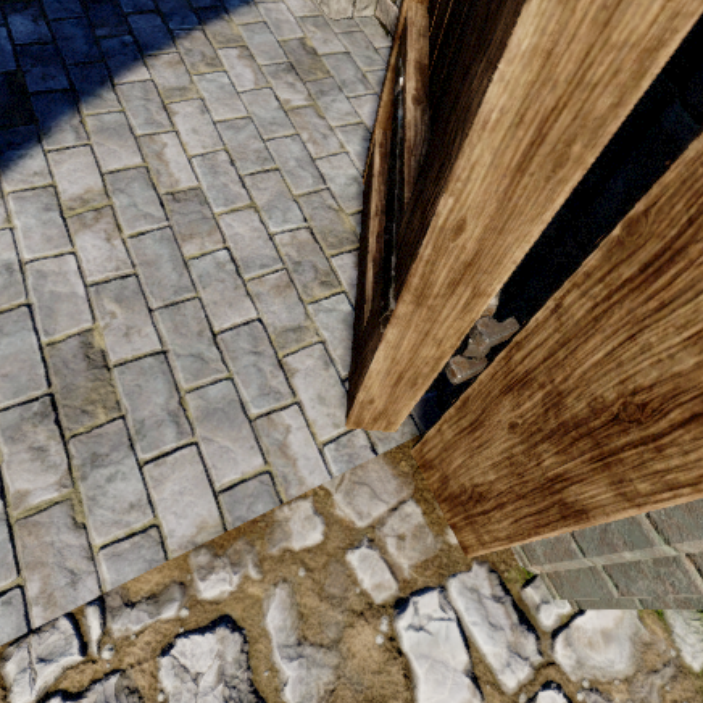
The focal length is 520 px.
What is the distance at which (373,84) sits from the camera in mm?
2839

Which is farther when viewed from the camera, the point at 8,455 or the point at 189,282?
the point at 189,282

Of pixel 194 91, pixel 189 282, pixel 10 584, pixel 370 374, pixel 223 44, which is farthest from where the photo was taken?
pixel 223 44

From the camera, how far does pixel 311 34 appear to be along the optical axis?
9.68 ft

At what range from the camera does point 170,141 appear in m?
2.45

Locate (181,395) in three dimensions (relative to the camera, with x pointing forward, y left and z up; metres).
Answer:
(1.96, 0.61, -0.15)

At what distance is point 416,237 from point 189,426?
49.4 inches

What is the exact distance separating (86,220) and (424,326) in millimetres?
1702

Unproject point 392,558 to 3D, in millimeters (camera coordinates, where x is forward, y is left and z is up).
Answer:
(1850, -149, -693)

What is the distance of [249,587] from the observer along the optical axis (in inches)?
69.5

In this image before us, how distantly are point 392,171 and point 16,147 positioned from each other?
6.19 feet

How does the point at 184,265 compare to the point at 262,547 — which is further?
the point at 184,265

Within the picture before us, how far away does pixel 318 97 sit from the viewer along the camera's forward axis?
2.73 metres

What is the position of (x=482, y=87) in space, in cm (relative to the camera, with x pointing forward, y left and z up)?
(65, -18, 36)

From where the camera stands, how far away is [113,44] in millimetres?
2670

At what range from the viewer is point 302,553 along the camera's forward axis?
5.98ft

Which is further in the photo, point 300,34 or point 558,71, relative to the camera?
point 300,34

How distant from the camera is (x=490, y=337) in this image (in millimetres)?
1094

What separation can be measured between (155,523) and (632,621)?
1.66m

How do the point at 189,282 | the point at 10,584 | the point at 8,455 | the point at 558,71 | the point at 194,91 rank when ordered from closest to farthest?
the point at 558,71 → the point at 10,584 → the point at 8,455 → the point at 189,282 → the point at 194,91

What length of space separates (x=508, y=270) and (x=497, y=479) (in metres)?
0.70

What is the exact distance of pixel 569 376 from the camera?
1.00 meters

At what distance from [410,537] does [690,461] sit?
3.98ft
